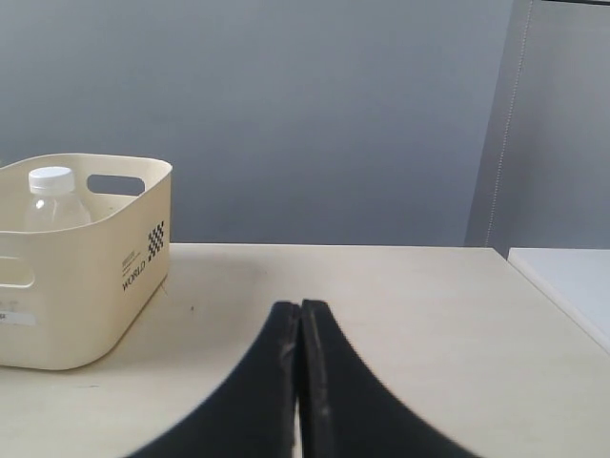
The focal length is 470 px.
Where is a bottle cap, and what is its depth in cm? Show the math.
Position in the image: (48, 180)
Edge pixels: (51, 167), (51, 195)
Size in pixels = 195 - 167 = 28 px
Physical size ≈ 2.9 cm
Depth = focal length * physical size / size in pixels = 470 * 2.9 / 28 = 48.7 cm
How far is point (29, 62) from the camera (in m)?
0.842
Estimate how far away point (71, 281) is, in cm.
39.4
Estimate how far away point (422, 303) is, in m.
0.565
